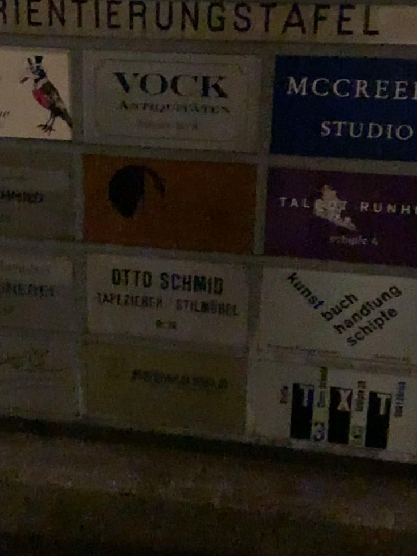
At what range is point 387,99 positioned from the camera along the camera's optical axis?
62.4 inches

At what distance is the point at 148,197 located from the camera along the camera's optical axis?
5.64 ft

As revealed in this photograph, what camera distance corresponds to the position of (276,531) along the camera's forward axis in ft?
6.18

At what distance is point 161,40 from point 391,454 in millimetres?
938

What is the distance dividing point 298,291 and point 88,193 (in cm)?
44

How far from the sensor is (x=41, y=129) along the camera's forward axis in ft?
5.57

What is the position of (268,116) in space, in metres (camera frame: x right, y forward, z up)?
(0.11, 1.63, 0.29)

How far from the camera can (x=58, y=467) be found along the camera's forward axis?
1936mm

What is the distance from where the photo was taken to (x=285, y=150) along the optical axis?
165 centimetres

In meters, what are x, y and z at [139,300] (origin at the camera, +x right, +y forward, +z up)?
(-0.14, 1.82, -0.04)

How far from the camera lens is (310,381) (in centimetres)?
184

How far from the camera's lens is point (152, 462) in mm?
1933

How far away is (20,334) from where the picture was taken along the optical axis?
1890 mm

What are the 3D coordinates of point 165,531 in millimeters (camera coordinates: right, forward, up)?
(-90, 1913, -518)
